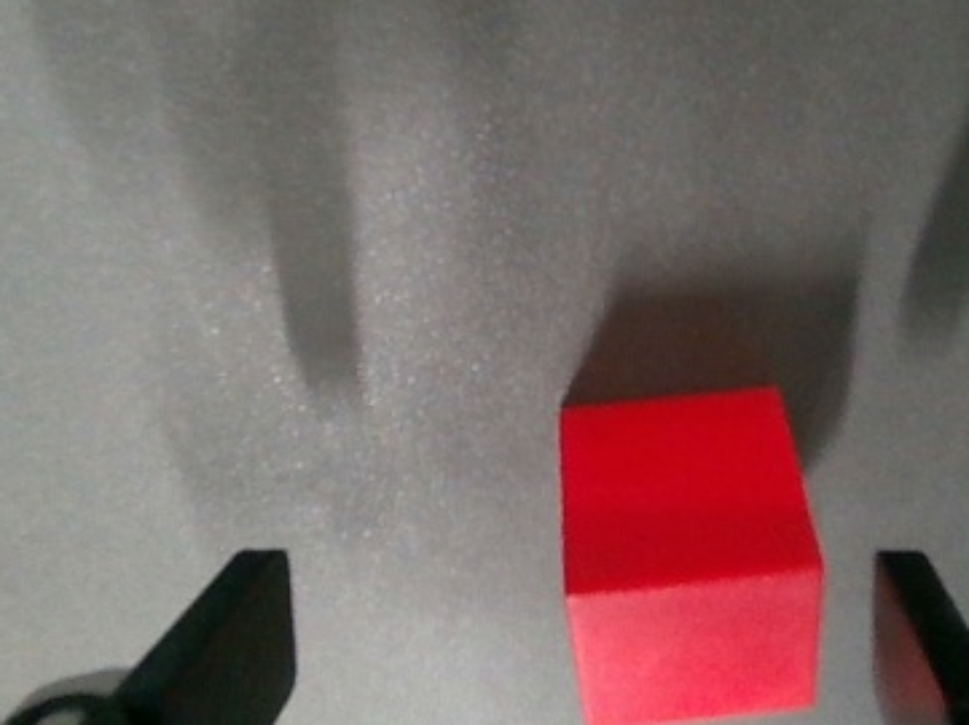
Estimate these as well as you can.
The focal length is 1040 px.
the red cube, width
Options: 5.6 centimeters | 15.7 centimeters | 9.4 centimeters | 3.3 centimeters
3.3 centimeters
